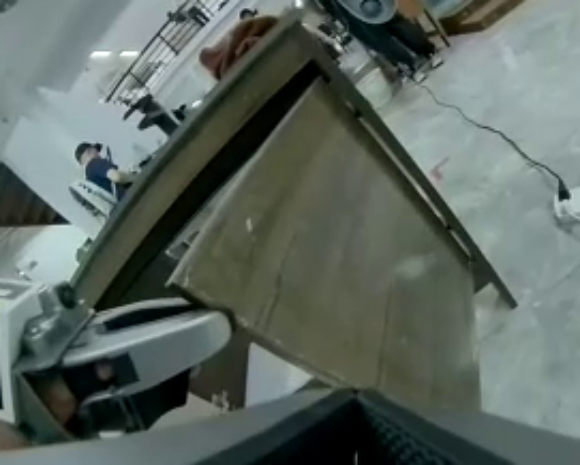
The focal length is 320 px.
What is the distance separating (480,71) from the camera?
1558mm

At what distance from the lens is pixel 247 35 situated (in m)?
0.444

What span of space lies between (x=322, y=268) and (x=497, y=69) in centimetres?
182.4

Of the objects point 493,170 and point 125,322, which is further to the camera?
point 493,170

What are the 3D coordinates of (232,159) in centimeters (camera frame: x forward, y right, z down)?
(49.2, -8.9, -11.0)

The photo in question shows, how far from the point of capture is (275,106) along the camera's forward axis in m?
0.451

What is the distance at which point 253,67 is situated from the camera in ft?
1.385

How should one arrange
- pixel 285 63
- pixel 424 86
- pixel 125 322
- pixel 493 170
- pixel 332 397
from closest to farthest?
pixel 332 397 < pixel 125 322 < pixel 285 63 < pixel 493 170 < pixel 424 86

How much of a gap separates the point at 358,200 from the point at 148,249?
1.268 ft

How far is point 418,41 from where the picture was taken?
6.958 feet

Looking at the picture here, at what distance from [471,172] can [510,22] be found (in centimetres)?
169.1

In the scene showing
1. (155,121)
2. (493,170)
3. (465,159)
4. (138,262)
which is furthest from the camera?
(465,159)

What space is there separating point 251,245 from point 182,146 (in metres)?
0.288

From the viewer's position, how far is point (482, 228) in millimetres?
863

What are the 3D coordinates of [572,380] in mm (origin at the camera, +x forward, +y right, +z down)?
(429, 517, 290)

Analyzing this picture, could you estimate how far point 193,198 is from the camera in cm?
52.1

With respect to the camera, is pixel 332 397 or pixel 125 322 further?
pixel 125 322

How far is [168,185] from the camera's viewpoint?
50.5 centimetres

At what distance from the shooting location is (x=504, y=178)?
91.0 centimetres

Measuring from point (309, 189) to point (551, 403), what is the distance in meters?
0.604

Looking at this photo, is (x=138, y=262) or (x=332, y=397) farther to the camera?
(x=138, y=262)

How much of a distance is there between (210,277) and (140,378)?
80 millimetres

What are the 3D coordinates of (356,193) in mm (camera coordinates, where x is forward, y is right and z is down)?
(380, 79, -47)
